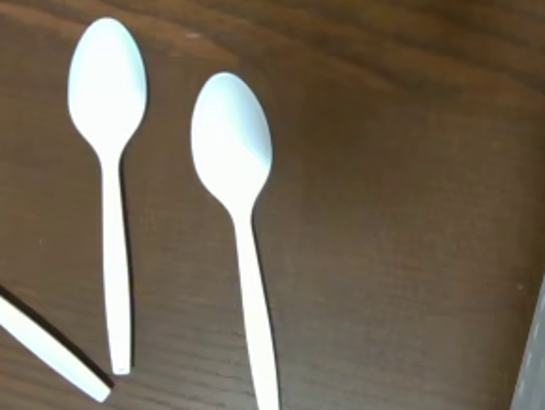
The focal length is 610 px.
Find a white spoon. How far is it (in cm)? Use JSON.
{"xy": [108, 85], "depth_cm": 28.5}
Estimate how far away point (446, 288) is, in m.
0.29
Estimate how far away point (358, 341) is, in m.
0.29
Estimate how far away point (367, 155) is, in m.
0.29
